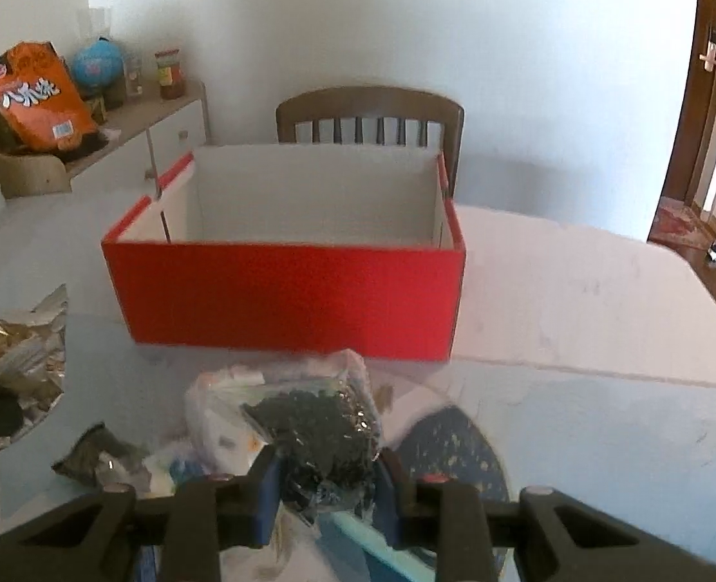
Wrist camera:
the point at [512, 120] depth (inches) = 44
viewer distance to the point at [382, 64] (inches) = 43
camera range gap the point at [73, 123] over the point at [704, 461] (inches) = 16
